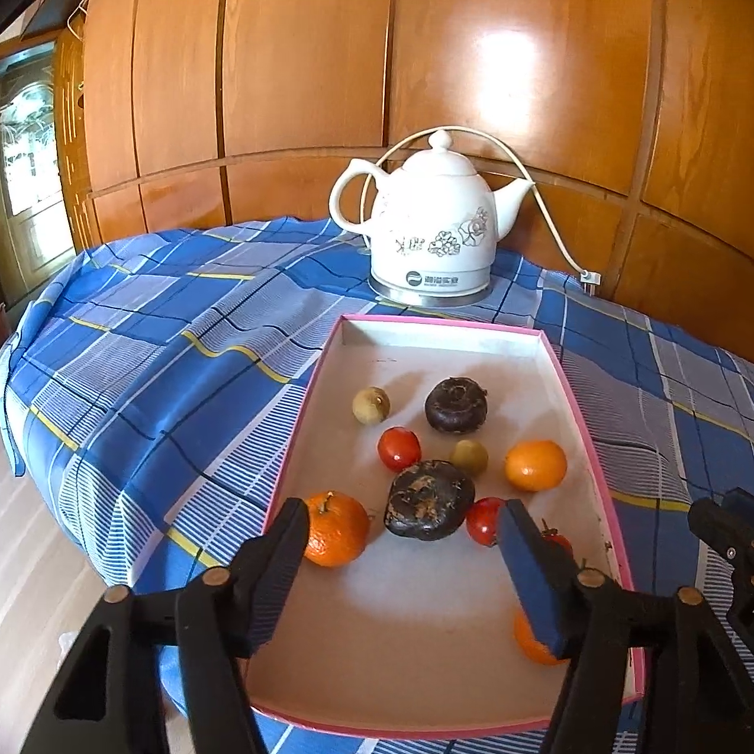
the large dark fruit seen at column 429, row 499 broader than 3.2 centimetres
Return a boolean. True
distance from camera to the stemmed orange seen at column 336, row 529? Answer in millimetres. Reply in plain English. The stemmed orange seen at column 336, row 529 sits 163 millimetres from the camera.
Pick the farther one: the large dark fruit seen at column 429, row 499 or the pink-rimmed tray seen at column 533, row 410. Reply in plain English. Checking the large dark fruit seen at column 429, row 499 against the pink-rimmed tray seen at column 533, row 410, the farther from the camera turns out to be the pink-rimmed tray.
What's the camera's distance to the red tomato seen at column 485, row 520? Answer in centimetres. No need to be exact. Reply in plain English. The distance from the camera to the red tomato seen at column 485, row 520 is 18 centimetres.
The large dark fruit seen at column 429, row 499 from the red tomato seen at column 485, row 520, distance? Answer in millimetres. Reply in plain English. The large dark fruit seen at column 429, row 499 and the red tomato seen at column 485, row 520 sit about 32 millimetres from each other.
